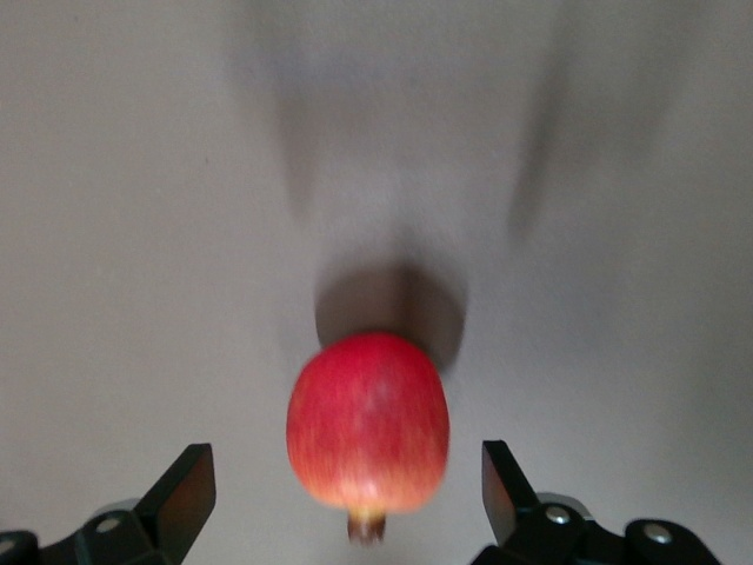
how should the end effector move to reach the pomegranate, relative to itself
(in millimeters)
7 millimeters to the right / 11 millimeters up / 10 millimeters forward
